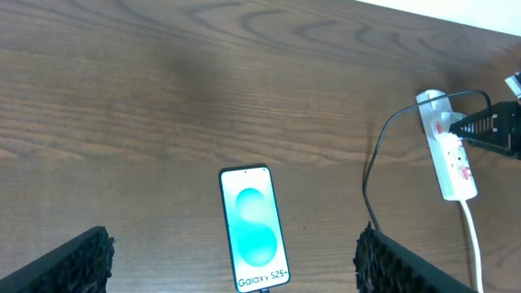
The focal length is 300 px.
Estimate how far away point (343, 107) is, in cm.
52.1
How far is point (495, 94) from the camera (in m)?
0.668
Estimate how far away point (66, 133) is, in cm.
37.3
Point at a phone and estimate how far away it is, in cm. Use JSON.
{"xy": [251, 217], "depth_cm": 40.3}
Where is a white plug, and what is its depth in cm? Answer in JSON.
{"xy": [438, 116], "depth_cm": 52.3}
